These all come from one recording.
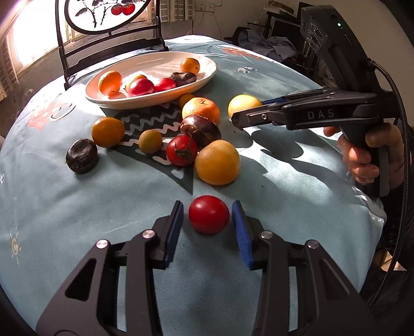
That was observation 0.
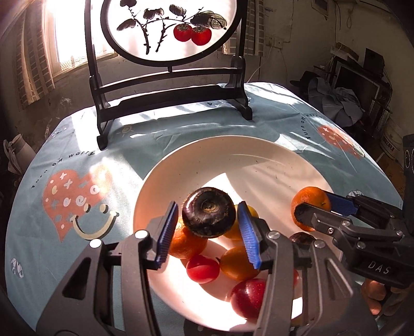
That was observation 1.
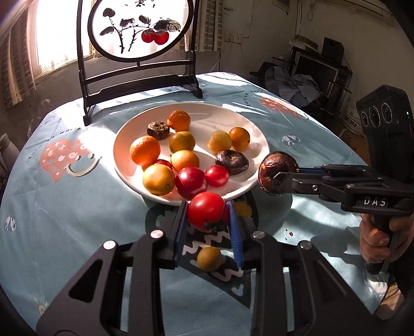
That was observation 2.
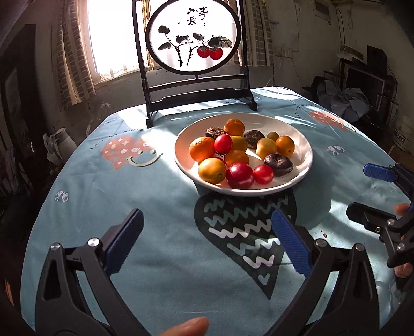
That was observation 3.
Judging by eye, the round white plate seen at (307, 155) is 239 millimeters from the camera.
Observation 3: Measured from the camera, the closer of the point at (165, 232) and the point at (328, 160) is the point at (165, 232).
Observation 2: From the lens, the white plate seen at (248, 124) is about 302 millimeters away.
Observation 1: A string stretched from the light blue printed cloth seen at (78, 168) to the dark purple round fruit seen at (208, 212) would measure 269 millimeters.
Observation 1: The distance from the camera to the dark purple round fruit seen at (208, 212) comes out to 112 millimeters.
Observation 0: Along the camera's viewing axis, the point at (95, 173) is 144 millimeters out.
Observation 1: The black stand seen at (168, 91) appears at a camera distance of 335 millimeters.
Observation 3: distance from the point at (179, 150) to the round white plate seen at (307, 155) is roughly 230 millimeters
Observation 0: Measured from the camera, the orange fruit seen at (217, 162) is 123 millimeters away.
